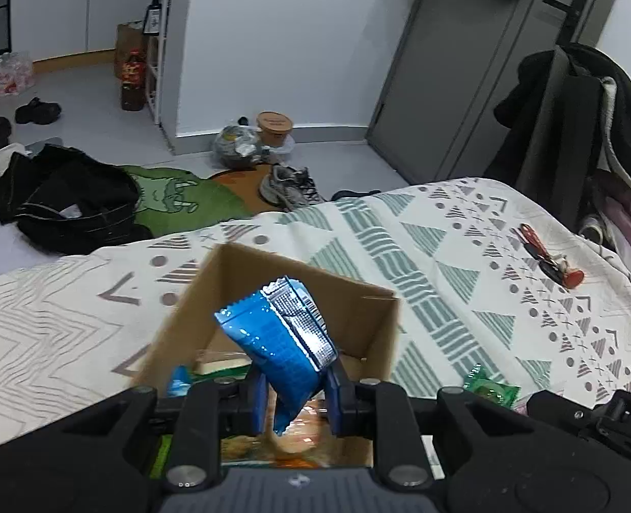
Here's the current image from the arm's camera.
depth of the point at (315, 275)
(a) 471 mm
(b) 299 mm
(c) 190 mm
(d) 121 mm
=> b
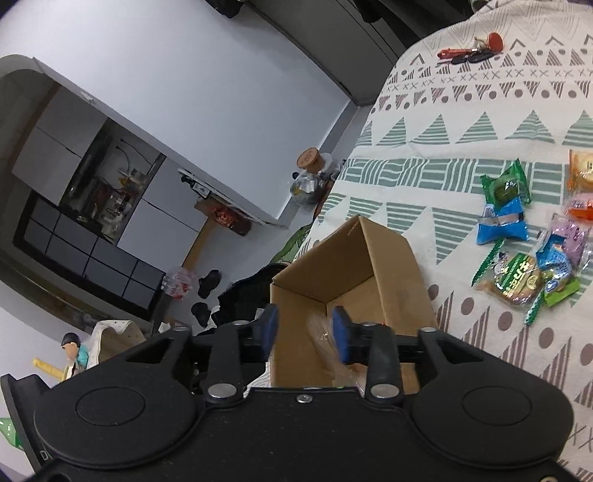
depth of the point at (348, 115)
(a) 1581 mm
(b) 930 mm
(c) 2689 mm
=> a
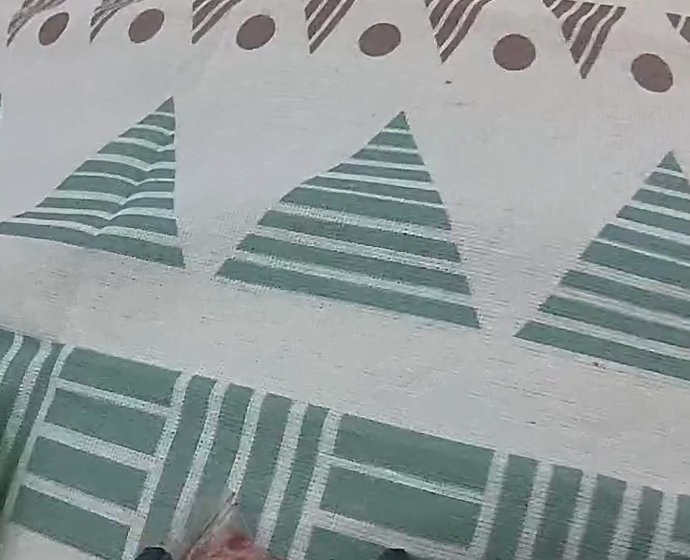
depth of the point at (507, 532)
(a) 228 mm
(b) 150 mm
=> b
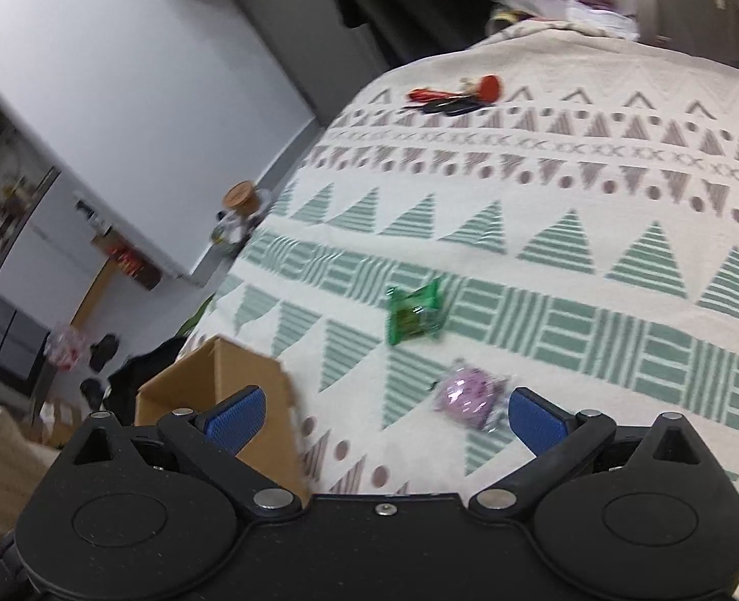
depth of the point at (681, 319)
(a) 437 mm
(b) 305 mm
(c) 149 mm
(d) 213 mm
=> d
